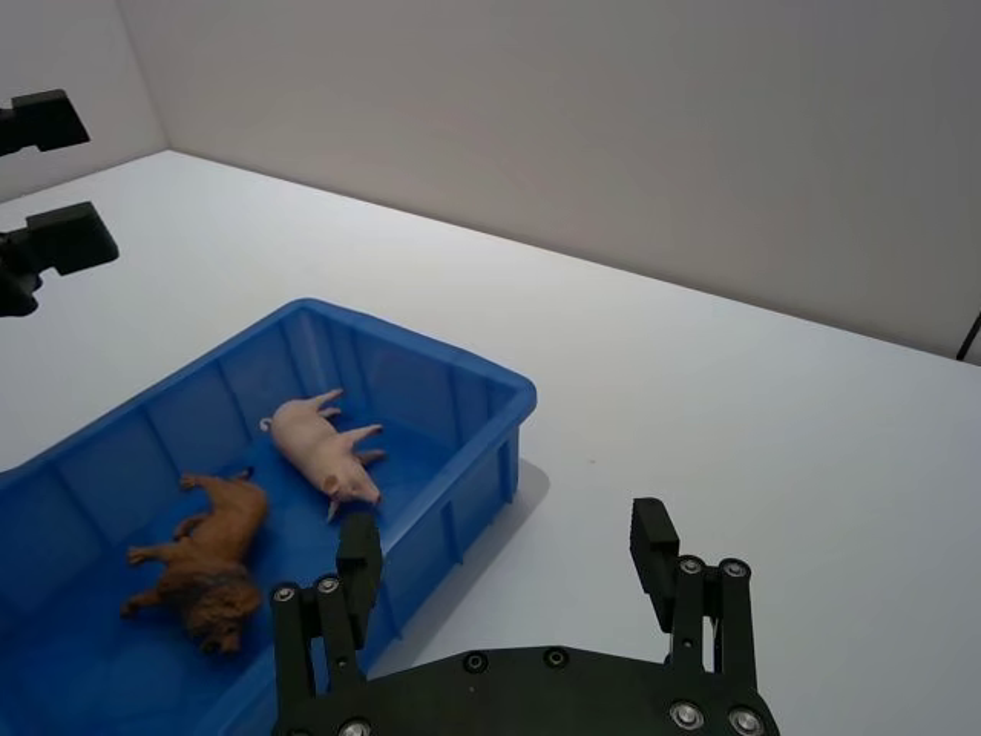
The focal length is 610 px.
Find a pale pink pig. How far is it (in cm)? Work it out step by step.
Location: (325, 451)
Edges: (303, 474), (362, 427)
Span in pixels = √((362 − 303)² + (474 − 427)²) = 75 px
Actual span ≈ 4.1 cm
Distance = focal length × actual span ÷ span in pixels = 610 × 4.1 ÷ 75 = 33.3 cm
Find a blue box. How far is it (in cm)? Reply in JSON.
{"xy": [477, 394], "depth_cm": 32.4}
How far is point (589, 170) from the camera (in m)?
0.51
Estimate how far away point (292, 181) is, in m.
0.76
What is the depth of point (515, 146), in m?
0.54
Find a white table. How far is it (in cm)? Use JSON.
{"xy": [797, 430], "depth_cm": 36.8}
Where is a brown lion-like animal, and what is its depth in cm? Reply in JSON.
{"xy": [203, 552], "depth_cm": 27.9}
